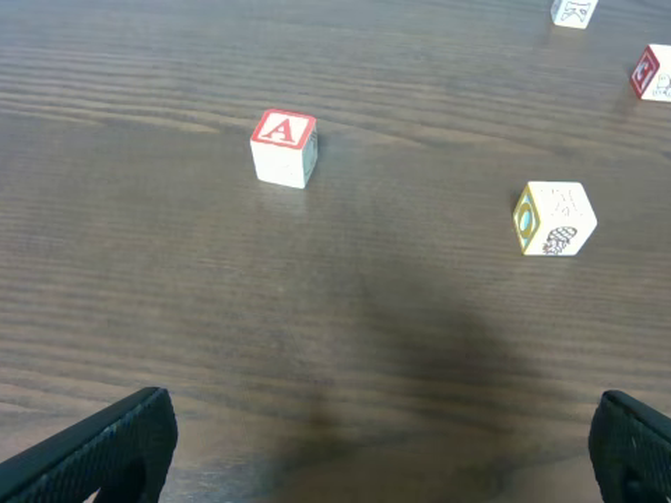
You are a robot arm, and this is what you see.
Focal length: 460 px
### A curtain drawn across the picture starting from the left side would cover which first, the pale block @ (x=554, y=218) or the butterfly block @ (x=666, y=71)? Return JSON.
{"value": "the pale block"}

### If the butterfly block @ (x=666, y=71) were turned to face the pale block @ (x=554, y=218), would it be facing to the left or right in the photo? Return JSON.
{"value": "left"}

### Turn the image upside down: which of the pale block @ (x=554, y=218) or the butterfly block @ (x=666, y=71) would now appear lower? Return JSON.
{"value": "the butterfly block"}

